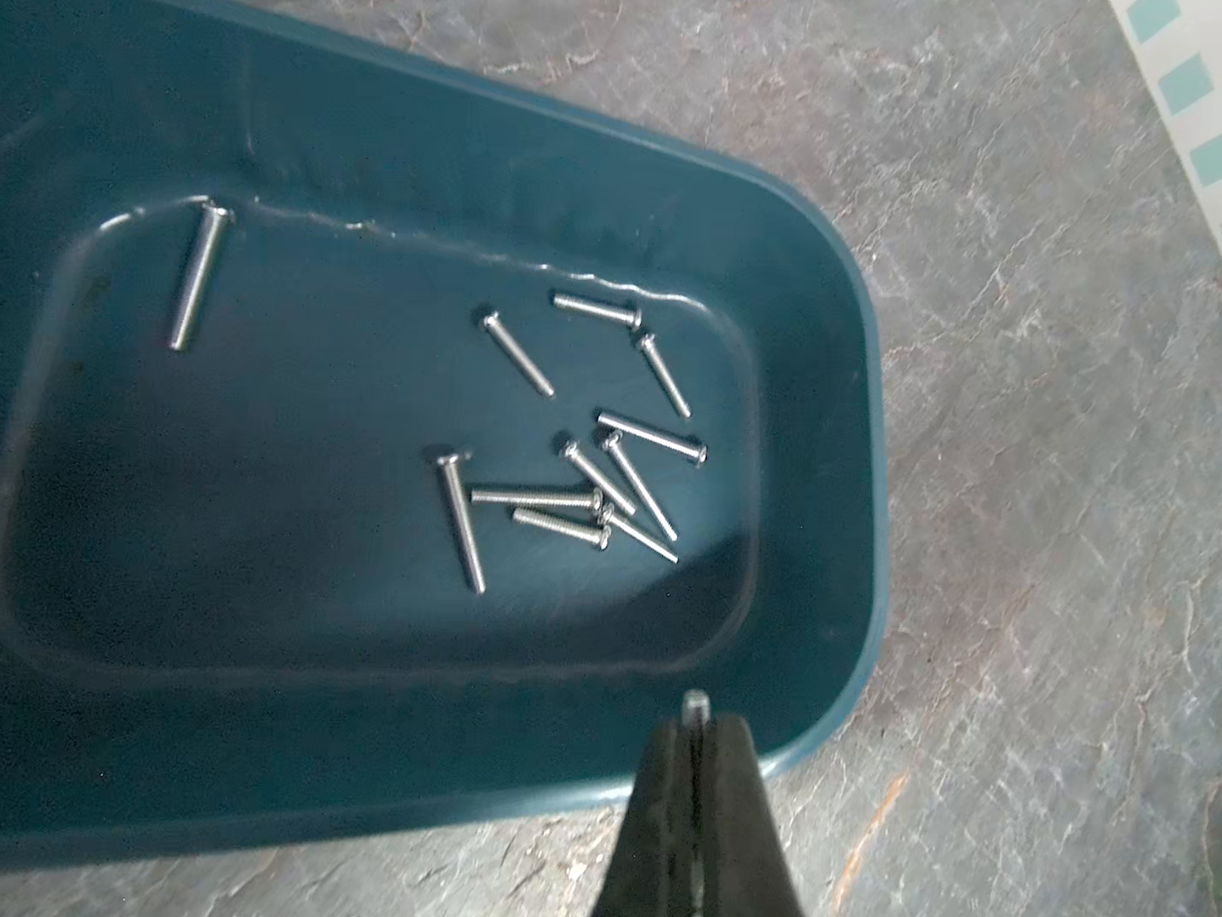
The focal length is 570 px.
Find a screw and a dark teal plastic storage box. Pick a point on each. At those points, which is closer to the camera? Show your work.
Screw: pixel (492, 319), depth ≈ 19.3 cm
Dark teal plastic storage box: pixel (185, 650), depth ≈ 15.2 cm
Comparison: 15.2 < 19.3
Answer: dark teal plastic storage box
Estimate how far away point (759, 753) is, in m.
0.145
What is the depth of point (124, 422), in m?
0.157
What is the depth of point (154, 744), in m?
0.135
